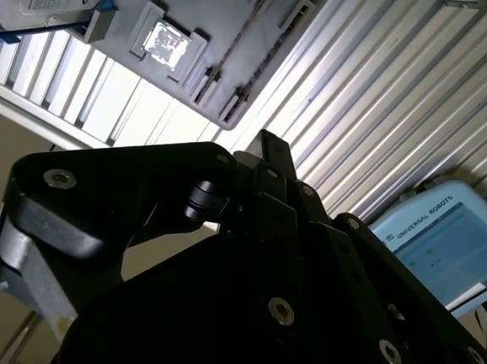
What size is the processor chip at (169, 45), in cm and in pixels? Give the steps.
True size ≈ 3.6 cm
Edge pixels: (150, 33), (183, 55)
Apparent size = √((183 - 150)² + (55 - 33)²) = 40 px
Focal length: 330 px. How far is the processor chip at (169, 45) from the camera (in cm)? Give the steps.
Depth = focal length × true size / apparent size = 330 × 3.6 / 40 = 29.7 cm
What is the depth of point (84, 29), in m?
0.302
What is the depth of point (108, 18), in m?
0.308
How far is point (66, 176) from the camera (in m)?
0.075
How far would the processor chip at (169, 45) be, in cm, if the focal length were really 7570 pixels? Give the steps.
Depth = focal length × true size / apparent size = 7570 × 3.6 / 40 = 681.3 cm
